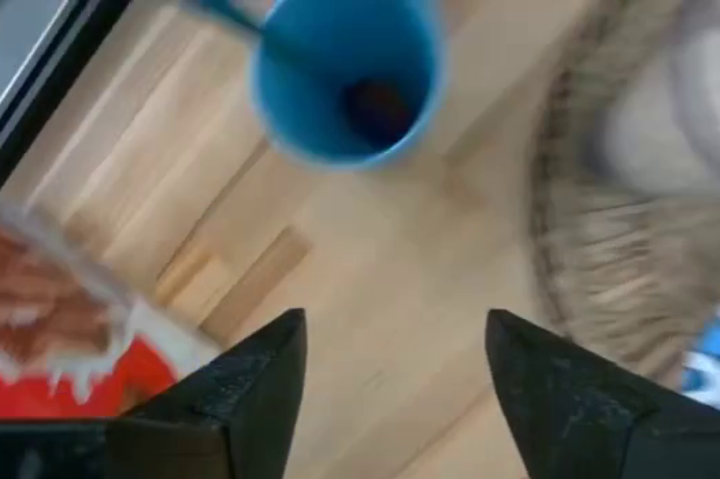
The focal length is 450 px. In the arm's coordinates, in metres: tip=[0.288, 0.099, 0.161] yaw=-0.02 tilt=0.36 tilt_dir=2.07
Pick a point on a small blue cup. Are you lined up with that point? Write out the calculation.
Small blue cup: pixel (346, 75)
Going straight down, the gripper lands at: (425, 270)
Gap right in the image ≈ -0.042 m
Gap up in the image ≈ 0.111 m
Image right, in the arm's axes = (cos(yaw), sin(yaw)) = (cos(-0.02), sin(-0.02)) = (1.000, -0.020)
Image up, in the arm's axes = (-sin(yaw), cos(yaw)) = (0.020, 1.000)
Move = gap right × image right + gap up × image up = -0.042 × (1.000, -0.020) + 0.111 × (0.020, 1.000) = (-0.040, 0.112) m
New position = tip + move = (0.288, 0.099) + (-0.040, 0.112) = (0.248, 0.211) m
Length of the move = √((-0.040)² + 0.112²) = 0.119 m
Lined up (within 0.02 m)? 0.119 ≥ 0.02, so no
